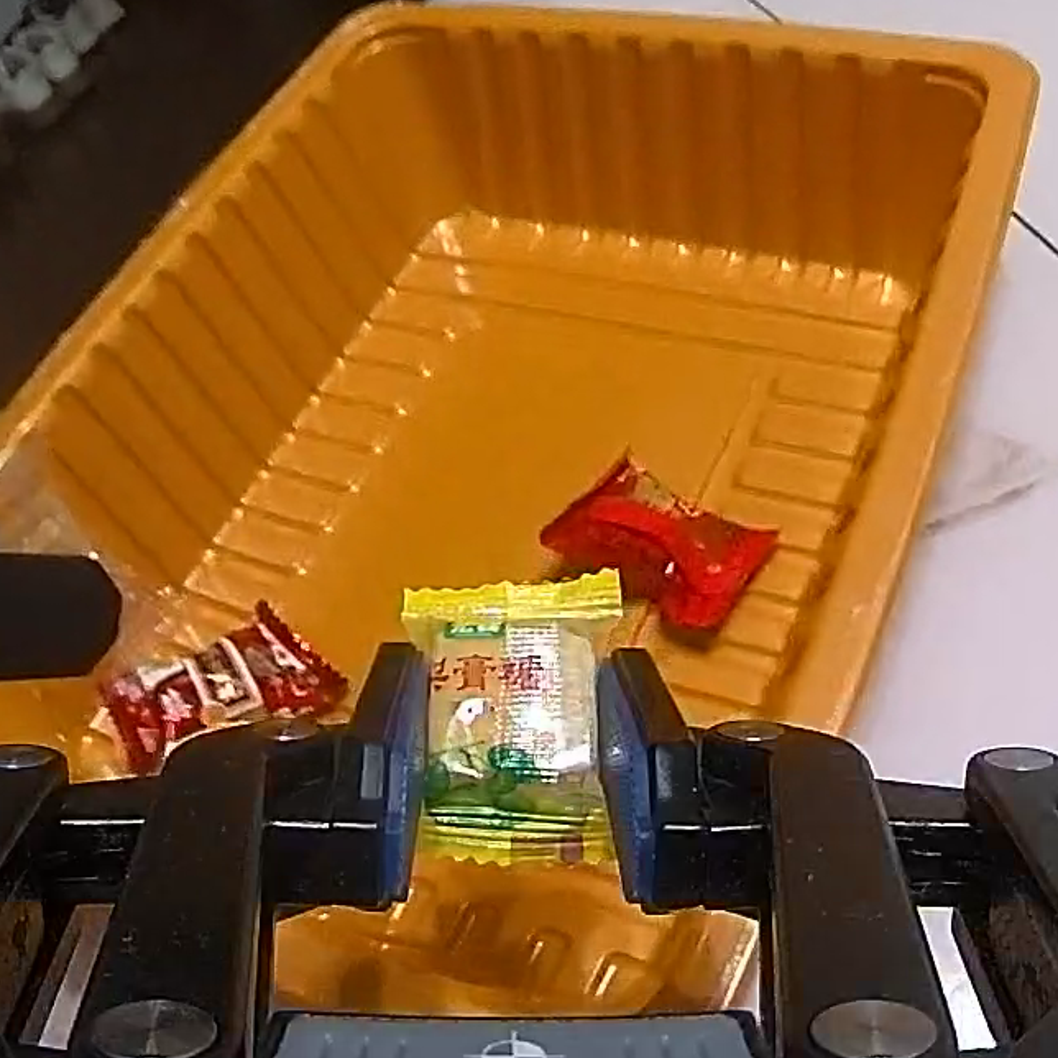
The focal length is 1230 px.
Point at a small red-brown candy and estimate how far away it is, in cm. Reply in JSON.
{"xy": [220, 677], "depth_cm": 28.0}
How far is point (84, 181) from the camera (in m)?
1.993
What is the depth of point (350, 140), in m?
0.375
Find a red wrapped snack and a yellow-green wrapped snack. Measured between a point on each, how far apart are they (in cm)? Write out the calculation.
Red wrapped snack: at (656, 546), depth ≈ 27.6 cm
Yellow-green wrapped snack: at (508, 710), depth ≈ 14.2 cm
Gap across the image ≈ 3.3 cm
Depth gap = 27.6 - 14.2 = 13.4 cm
Total distance = √(gap across the image² + depth gap²) = √(3.3² + 13.4²) = 13.8 cm
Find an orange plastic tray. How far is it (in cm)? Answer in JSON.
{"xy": [680, 36], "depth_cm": 33.8}
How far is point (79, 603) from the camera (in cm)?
16.8
